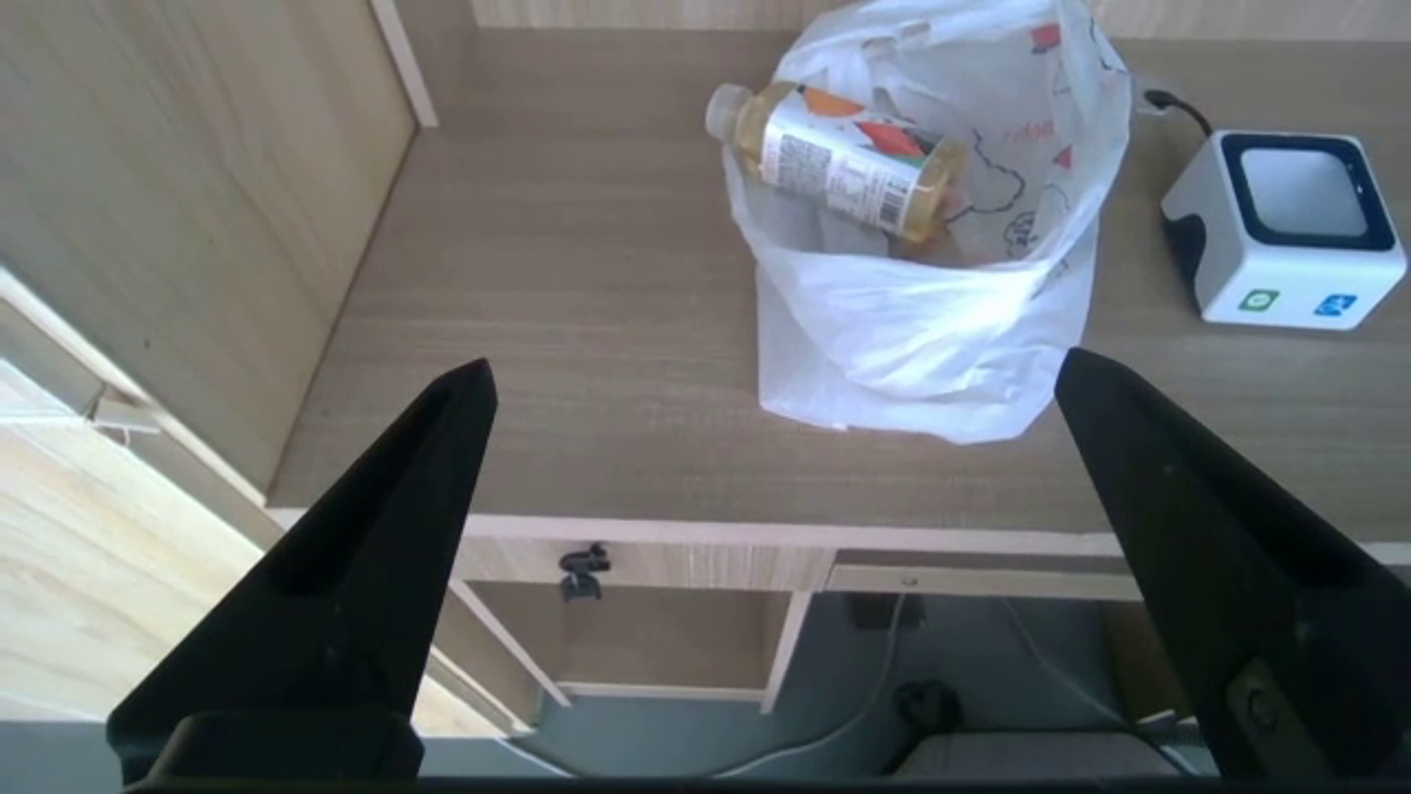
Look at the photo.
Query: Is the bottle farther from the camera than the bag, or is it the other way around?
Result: The bottle sits farther back.
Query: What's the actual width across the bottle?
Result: About 6.5 cm across.
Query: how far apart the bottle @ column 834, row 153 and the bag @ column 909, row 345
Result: Looks like 18.4 cm.
